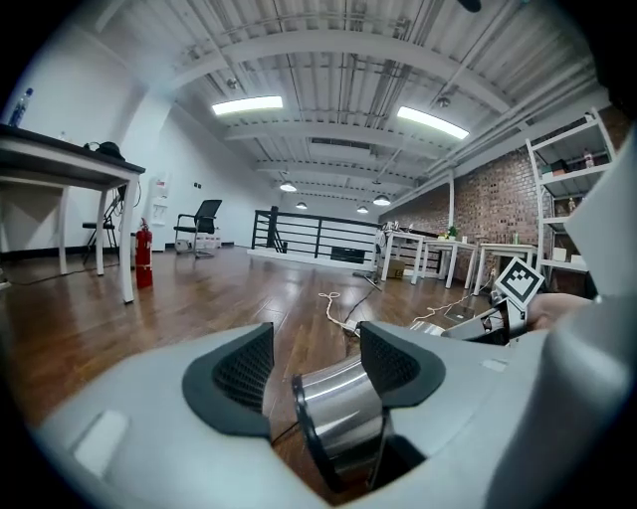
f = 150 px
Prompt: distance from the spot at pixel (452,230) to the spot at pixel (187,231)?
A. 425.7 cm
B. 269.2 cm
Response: A

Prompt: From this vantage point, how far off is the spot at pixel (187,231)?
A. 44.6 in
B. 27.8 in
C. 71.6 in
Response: C

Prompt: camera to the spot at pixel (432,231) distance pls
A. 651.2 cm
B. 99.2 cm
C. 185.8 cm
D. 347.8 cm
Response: D

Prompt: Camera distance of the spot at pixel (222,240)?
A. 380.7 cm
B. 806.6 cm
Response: A

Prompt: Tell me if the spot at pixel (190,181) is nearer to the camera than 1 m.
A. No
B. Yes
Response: A

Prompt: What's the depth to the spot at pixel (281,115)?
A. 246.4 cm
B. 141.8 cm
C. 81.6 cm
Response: A

